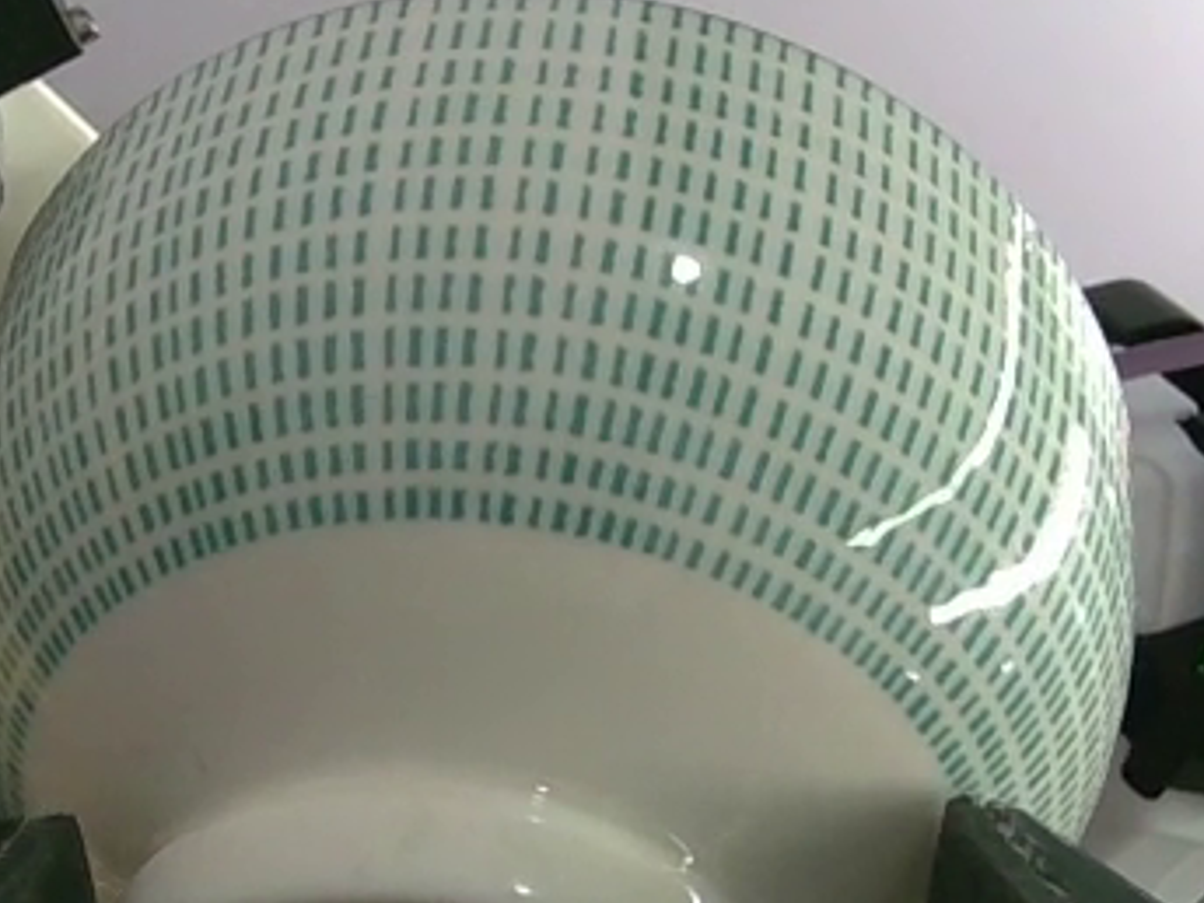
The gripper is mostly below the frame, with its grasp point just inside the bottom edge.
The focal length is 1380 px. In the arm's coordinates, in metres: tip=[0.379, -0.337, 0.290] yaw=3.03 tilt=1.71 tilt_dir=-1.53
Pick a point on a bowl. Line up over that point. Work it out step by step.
Bowl: at (540, 470)
Where the gripper would land: (513, 896)
Error right in the picture ~ -0.022 m
Error up in the picture ~ -0.003 m
Picture right, in the arm's axes = (cos(yaw), sin(yaw)) = (cos(3.03), sin(3.03)) = (-0.994, 0.111)
Picture up, in the arm's axes = (-sin(yaw), cos(yaw)) = (-0.111, -0.994)
Move = error right * picture right + error up * picture up = -0.022 * (-0.994, 0.111) + (-0.003) * (-0.111, -0.994) = (0.022, 0.001) m
Target = tip + move = (0.379, -0.337) + (0.022, 0.001) = (0.401, -0.336) m
Length of the move = sqrt(0.022**2 + 0.001**2) = 0.022 m
Lined up before the move (within 0.02 m)? 0.022 >= 0.02, so no
